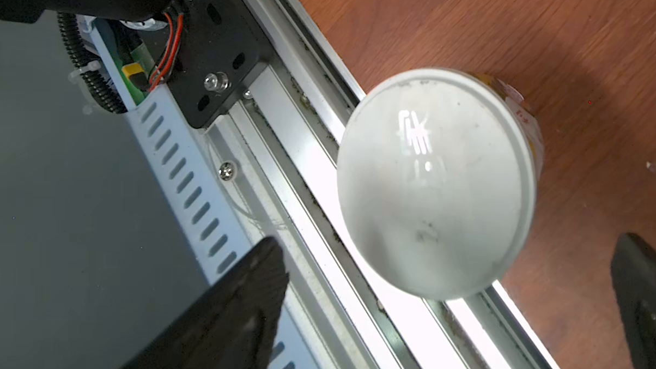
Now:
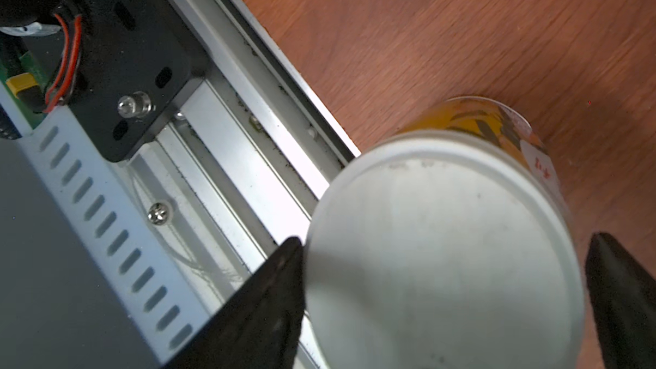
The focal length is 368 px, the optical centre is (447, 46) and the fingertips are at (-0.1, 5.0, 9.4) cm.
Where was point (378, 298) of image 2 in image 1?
[388, 179]
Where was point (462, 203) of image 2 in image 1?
[447, 108]
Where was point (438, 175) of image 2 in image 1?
[431, 90]
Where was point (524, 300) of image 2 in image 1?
[489, 178]
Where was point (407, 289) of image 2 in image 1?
[409, 172]
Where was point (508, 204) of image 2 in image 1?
[478, 109]
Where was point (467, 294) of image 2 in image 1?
[449, 175]
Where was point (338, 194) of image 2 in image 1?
[364, 108]
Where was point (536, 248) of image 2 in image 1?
[498, 140]
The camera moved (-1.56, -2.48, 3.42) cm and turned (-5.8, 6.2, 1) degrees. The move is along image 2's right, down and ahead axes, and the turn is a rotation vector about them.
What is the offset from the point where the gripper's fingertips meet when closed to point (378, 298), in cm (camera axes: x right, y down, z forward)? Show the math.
Match in image 1: (388, 179)
Lens distortion: small
With the camera's turn undone = (388, 179) rotated by (5.8, -6.2, -1) degrees = (351, 142)
Parallax in y = 142 − 298 = -156 px
Pixels from centre = 142 − 46 = 96 px
Depth = (focal length × move down − pixels from centre × move ahead) ÷ parallax = (368 × (-2.48) − 96 × 3.42) ÷ (-156) = (-912.64 − 328.32) ÷ (-156) = -1240.96 ÷ (-156) = 8.0 cm
Right of the camera ≈ -1.5 cm
Down from the camera ≈ 5.1 cm
From the fingertips = (right, down, depth) − fingertips = (-1.5, 5.1, 8.0) − (-0.1, 5.0, 9.4) = (-1.4, 0.1, -1.4) cm
Would the fingertips close on that exact spot? yes
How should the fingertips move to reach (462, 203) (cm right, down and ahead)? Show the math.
Match in image 1: (447, 108)
Lens distortion: small
With the camera's turn undone = (447, 108) rotated by (5.8, -6.2, -1) degrees = (408, 71)
Parallax in y = 71 − 203 = -132 px
Pixels from centre = 71 − 46 = 25 px
Depth = (focal length × move down − pixels from centre × move ahead) ÷ parallax = (368 × (-2.48) − 25 × 3.42) ÷ (-132) = (-912.64 − 85.5) ÷ (-132) = -998.14 ÷ (-132) = 7.6 cm
Right of the camera ≈ 0.3 cm
Down from the camera ≈ 3.0 cm
From the fingertips = (right, down, depth) − fingertips = (0.3, 3.0, 7.6) − (-0.1, 5.0, 9.4) = (0.4, -2.0, -1.8) cm
Would the fingertips close on that exact spot? no
